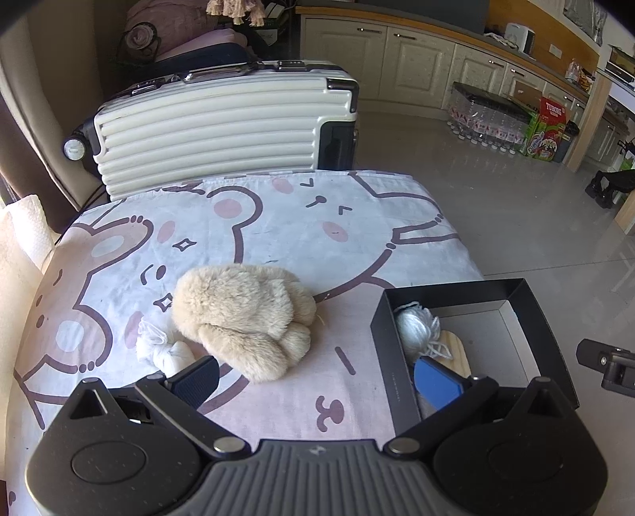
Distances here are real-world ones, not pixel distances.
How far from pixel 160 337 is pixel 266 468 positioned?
10.37 inches

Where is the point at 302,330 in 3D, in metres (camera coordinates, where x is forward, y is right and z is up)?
(0.289, -0.014, -0.039)

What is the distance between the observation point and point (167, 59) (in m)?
0.450

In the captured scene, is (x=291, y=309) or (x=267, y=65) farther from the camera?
(x=267, y=65)

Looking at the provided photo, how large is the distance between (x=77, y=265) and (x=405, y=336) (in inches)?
19.67

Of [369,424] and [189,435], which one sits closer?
[189,435]

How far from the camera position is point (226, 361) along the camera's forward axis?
10.66 inches

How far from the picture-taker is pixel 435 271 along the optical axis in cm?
39.0

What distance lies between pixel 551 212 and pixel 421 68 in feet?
2.800

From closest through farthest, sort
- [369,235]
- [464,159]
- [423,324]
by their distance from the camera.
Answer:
[423,324] < [369,235] < [464,159]

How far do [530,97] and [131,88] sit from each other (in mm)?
1811

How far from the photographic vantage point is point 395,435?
26.1 cm

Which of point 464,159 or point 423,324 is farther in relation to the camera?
point 464,159

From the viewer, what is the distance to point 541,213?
0.838 m

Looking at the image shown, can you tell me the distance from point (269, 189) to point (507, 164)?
1175 mm

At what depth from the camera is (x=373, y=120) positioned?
114.2 centimetres

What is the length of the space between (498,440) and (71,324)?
466 millimetres

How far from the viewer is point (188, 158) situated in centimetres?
44.7

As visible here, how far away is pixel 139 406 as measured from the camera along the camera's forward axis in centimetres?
8.1

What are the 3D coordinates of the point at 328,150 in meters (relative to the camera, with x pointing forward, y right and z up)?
(0.495, 0.021, 0.254)

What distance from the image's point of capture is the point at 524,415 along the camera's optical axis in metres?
0.063

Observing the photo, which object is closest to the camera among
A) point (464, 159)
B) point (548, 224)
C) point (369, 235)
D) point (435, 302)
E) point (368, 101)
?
point (435, 302)

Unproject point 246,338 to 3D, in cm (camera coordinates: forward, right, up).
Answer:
(26.5, -6.4, -4.4)
